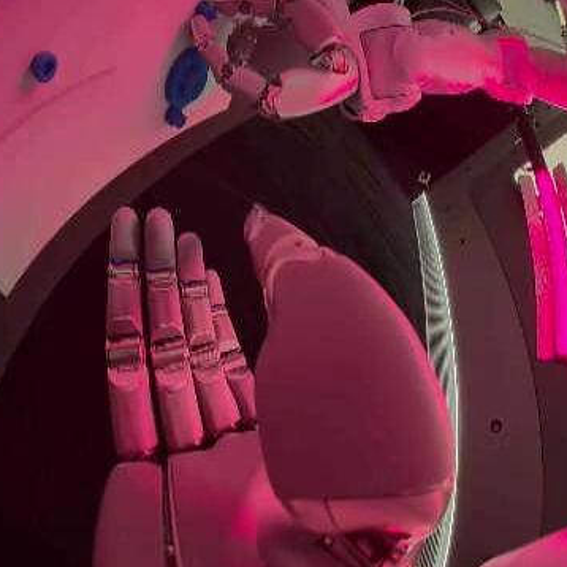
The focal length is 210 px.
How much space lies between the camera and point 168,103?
195mm

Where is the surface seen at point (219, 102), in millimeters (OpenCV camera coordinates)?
(-107, -251, 310)

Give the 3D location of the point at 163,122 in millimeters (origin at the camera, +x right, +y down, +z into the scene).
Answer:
(-144, -161, 211)

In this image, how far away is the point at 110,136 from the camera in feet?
0.469

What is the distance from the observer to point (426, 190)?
2516mm

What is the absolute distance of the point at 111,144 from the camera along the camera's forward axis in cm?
15.1

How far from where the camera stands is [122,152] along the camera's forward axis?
17.4cm

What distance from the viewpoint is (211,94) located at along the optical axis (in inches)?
10.68

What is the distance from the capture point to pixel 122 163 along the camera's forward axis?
0.605ft

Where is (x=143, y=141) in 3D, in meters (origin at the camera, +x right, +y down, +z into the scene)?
(-0.161, -0.135, 0.197)

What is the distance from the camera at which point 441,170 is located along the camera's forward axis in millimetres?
2268

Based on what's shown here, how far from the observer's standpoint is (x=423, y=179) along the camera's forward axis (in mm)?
2445
